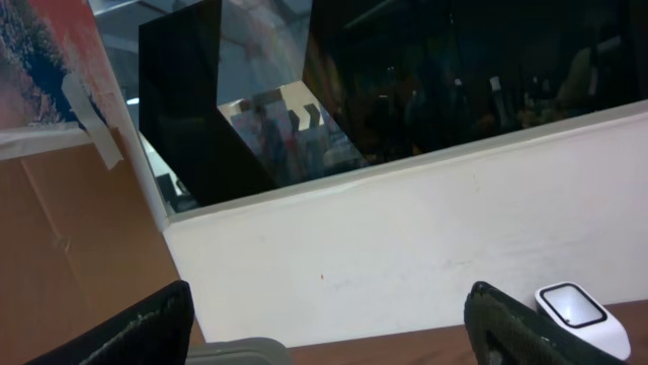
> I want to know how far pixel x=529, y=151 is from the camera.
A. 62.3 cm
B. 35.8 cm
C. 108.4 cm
A
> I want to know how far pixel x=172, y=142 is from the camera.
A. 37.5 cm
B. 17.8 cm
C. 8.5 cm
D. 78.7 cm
D
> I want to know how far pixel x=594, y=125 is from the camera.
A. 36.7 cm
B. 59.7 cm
B
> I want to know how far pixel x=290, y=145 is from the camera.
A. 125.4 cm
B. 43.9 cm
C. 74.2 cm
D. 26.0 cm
C
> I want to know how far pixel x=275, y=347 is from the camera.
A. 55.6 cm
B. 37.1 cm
B
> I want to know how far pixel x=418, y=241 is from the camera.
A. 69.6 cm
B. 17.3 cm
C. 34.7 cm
A
